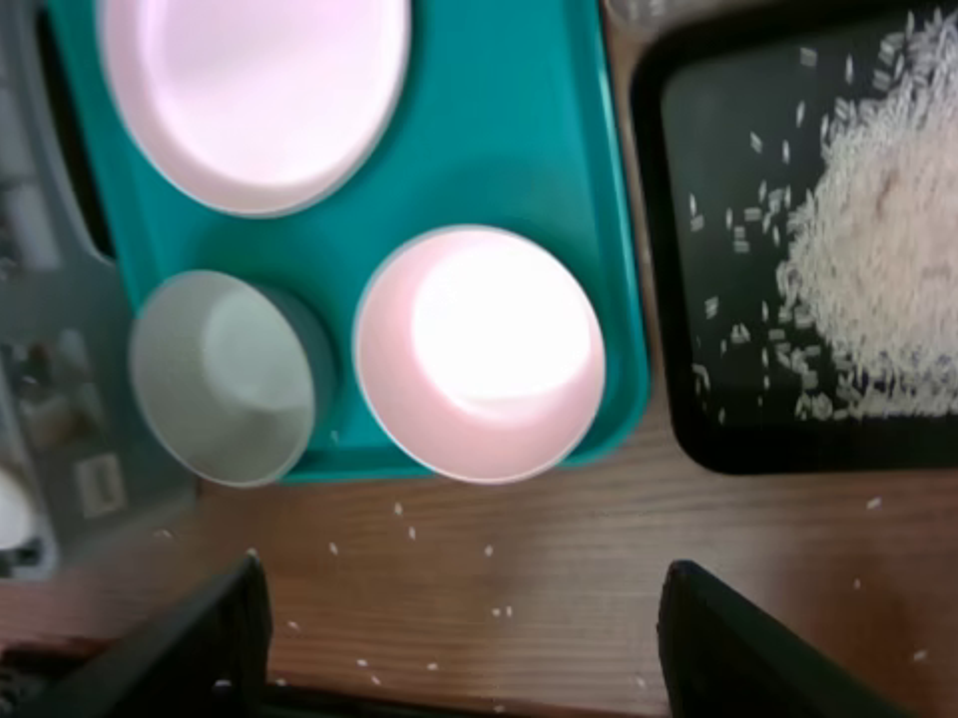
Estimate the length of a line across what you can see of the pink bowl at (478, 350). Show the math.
Real span ≈ 12.0 cm
Opposite edges: (479, 226), (479, 483)
Span in the image = 483 - 226 = 257 px
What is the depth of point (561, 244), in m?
0.315
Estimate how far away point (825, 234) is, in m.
0.274
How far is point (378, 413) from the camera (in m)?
0.317
